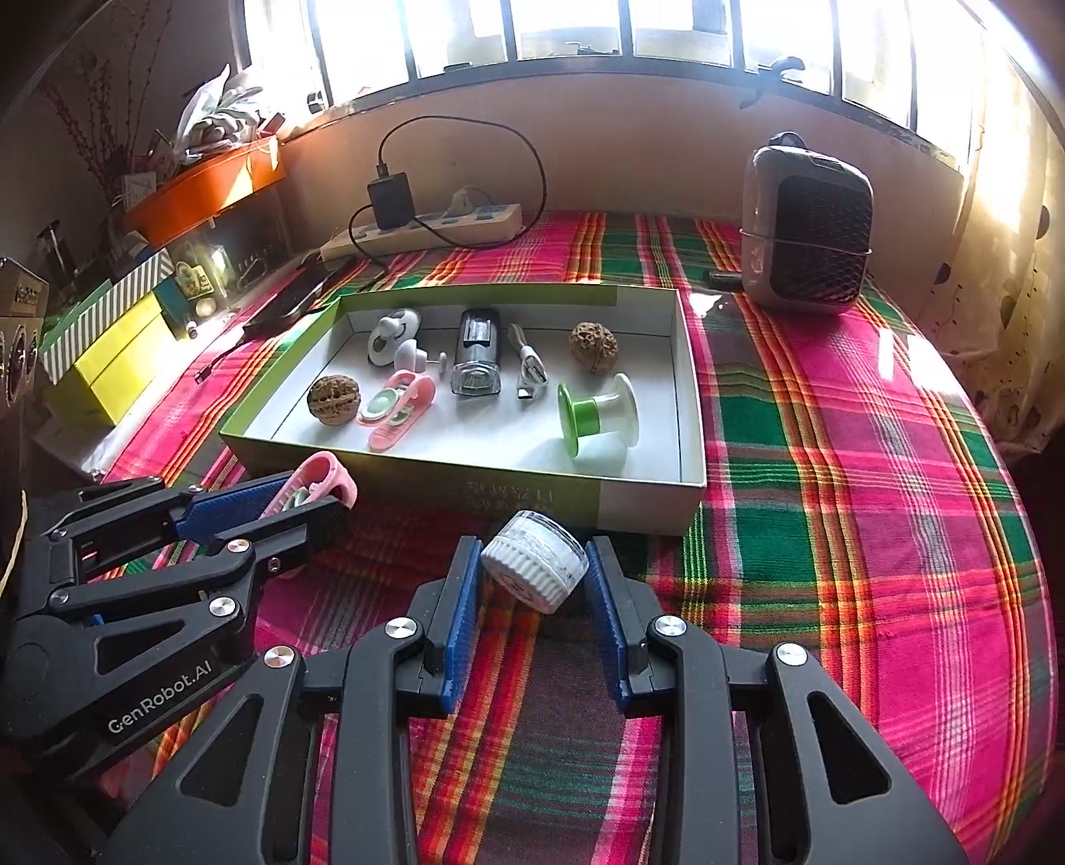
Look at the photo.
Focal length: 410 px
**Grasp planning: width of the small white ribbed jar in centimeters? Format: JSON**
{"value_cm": 2.6}

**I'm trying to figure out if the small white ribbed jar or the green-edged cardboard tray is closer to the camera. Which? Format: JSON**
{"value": "small white ribbed jar"}

